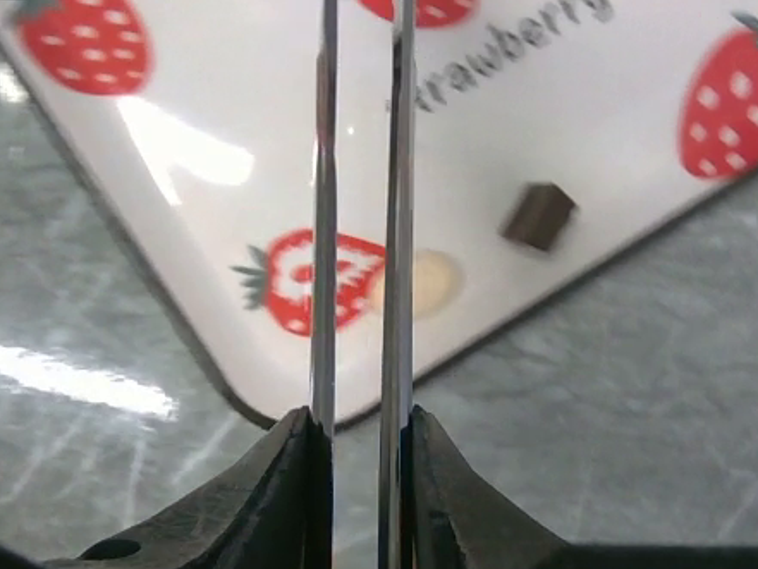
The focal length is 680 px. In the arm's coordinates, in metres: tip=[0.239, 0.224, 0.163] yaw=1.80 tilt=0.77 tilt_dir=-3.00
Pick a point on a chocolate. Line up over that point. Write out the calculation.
Chocolate: pixel (540, 217)
Spot straight below the gripper: (344, 349)
Offset right in the picture ≈ 0.080 m
Offset up in the picture ≈ 0.056 m
Picture right, in the arm's axes = (cos(yaw), sin(yaw)) = (cos(1.80), sin(1.80)) = (-0.227, 0.974)
Picture up, in the arm's axes = (-sin(yaw), cos(yaw)) = (-0.974, -0.227)
Move = offset right × picture right + offset up × picture up = 0.080 × (-0.227, 0.974) + 0.056 × (-0.974, -0.227) = (-0.073, 0.065) m
Target = tip + move = (0.239, 0.224) + (-0.073, 0.065) = (0.166, 0.289) m
Distance to move = √((-0.073)² + 0.065²) = 0.098 m
Lined up already (within 0.02 m)? 0.098 ≥ 0.02, so no
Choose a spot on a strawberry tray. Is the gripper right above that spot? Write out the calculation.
Strawberry tray: pixel (621, 73)
Spot straight below the gripper: (344, 349)
Offset right in the picture ≈ 0.122 m
Offset up in the picture ≈ 0.122 m
Picture right, in the arm's axes = (cos(yaw), sin(yaw)) = (cos(1.80), sin(1.80)) = (-0.227, 0.974)
Picture up, in the arm's axes = (-sin(yaw), cos(yaw)) = (-0.974, -0.227)
Move = offset right × picture right + offset up × picture up = 0.122 × (-0.227, 0.974) + 0.122 × (-0.974, -0.227) = (-0.147, 0.091) m
Target = tip + move = (0.239, 0.224) + (-0.147, 0.091) = (0.092, 0.315) m
Distance to move = √((-0.147)² + 0.091²) = 0.173 m
Lined up (within 0.02 m)? 0.173 ≥ 0.02, so no
